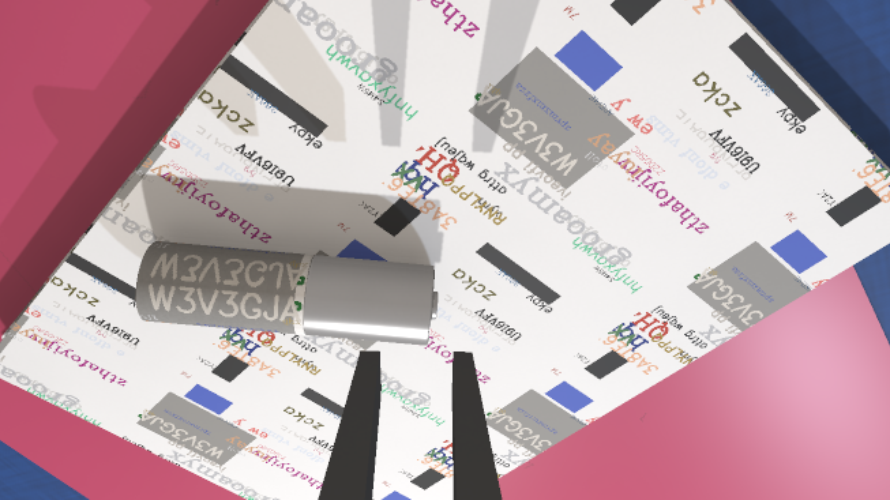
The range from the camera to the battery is 16.3 cm.
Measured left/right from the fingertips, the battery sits 2.9 cm to the left.
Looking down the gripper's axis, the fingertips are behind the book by 3.1 cm.
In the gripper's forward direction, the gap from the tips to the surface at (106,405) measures 3.8 cm.
